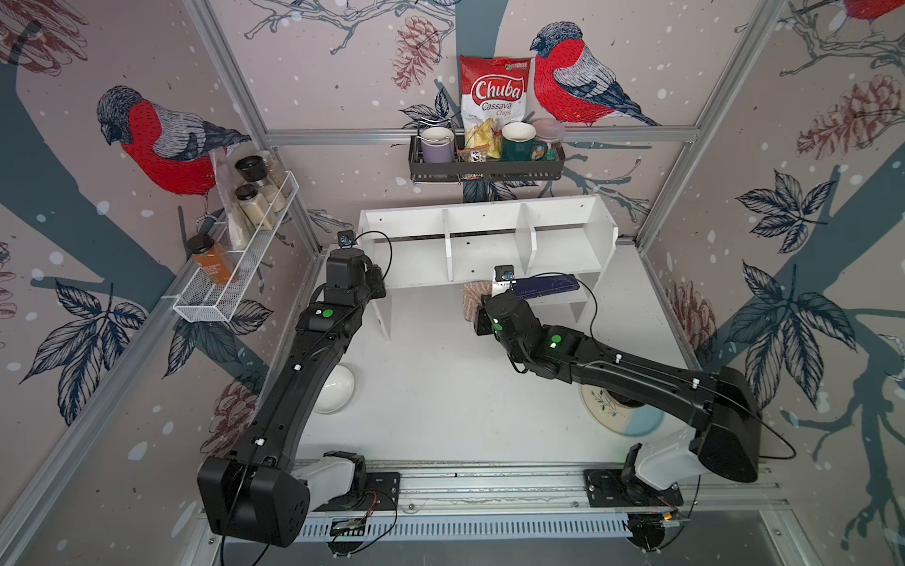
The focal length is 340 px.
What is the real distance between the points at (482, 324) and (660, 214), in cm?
84.2
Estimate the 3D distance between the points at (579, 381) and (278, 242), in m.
0.960
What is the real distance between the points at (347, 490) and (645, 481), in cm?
54.4
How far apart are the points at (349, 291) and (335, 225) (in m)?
0.730
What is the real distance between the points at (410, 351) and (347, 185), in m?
0.569
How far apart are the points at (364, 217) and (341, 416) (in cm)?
47.9
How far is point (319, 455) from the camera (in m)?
0.655
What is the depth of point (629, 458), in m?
0.689
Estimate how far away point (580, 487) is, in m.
0.765
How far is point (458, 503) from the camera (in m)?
0.732
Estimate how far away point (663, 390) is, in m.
0.458
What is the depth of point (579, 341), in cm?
54.5
